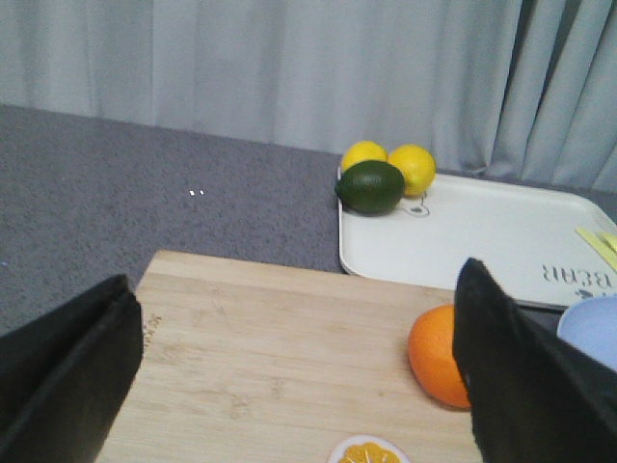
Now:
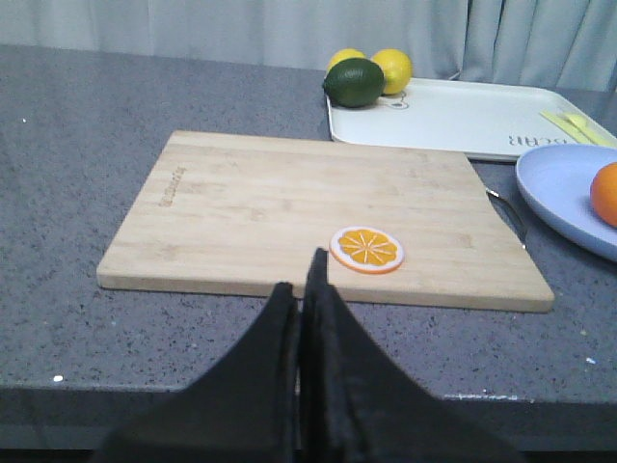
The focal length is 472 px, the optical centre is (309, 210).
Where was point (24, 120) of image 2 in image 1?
out of view
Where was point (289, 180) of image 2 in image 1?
[284, 343]
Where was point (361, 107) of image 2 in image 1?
[376, 214]
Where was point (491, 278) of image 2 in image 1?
out of view
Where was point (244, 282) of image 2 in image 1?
out of view
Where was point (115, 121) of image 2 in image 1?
[94, 224]
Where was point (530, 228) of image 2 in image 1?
hidden
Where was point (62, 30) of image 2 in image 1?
[56, 93]
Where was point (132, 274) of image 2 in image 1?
out of view
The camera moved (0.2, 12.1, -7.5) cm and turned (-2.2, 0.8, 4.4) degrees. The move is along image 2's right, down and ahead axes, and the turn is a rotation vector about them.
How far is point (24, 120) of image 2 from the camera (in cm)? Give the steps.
In image 1: out of view, so can't triangulate
Estimated depth ≈ 55.6 cm
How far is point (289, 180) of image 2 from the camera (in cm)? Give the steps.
In image 1: (284, 343)
Lens distortion: small
Without the rotation = (284, 343) rotated by (2.2, -0.8, -4.4) degrees = (287, 325)
Shift in y = 325 − 180 = 145 px
Pixels from centre = 325 − 210 = 115 px
Depth = (focal length × move down − pixels from centre × move ahead) ÷ shift = (472 × 12.1 − 115 × (-7.5)) ÷ 145 = (5711.2 − (-862.5)) ÷ 145 = 6573.7 ÷ 145 = 45.3 cm
